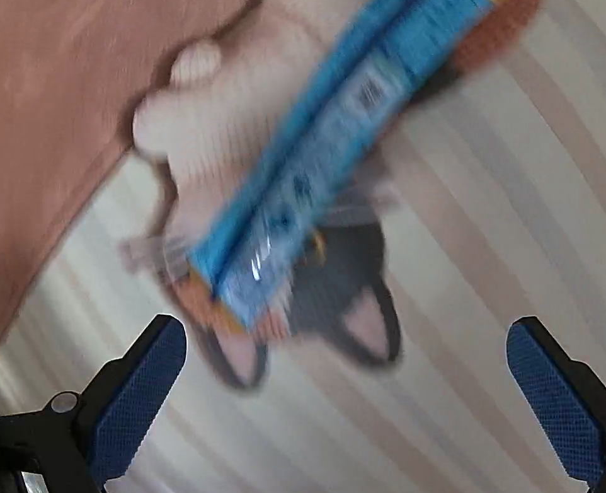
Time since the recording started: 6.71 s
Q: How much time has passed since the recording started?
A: 6.71 s
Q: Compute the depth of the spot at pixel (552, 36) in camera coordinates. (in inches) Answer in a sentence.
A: Along the camera's viewing axis, the spot at pixel (552, 36) is 4.9 in out.
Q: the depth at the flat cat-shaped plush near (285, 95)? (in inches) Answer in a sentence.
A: Along the camera's viewing axis, the flat cat-shaped plush near (285, 95) is 6.2 in out.
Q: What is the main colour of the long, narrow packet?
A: Blue
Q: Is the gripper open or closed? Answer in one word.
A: Open
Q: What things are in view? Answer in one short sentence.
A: A long blue packet, a cat figure, a striped surface, a brownish area and two gripper fingers are in view.
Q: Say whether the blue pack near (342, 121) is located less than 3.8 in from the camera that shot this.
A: no
